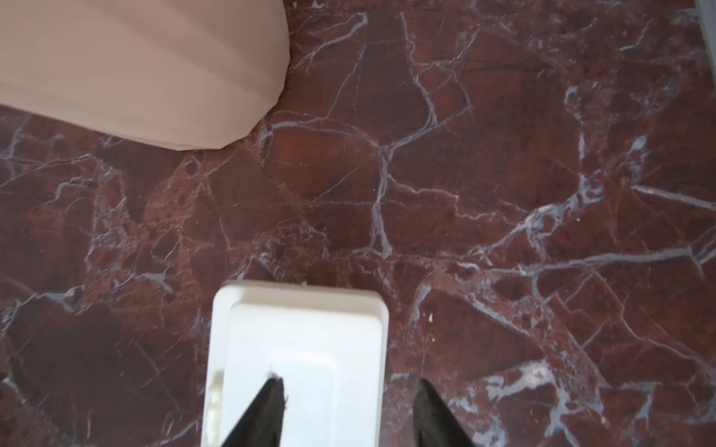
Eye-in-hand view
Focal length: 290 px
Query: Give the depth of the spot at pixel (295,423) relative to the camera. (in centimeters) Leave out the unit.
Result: 13.7
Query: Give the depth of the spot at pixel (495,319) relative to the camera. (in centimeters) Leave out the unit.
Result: 23.2
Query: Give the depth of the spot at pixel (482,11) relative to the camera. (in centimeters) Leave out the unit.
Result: 24.9
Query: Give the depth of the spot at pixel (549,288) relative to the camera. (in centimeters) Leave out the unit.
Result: 23.4
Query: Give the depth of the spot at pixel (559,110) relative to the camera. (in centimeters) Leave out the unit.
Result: 24.3
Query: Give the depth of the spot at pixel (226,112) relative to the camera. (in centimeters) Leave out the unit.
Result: 18.9
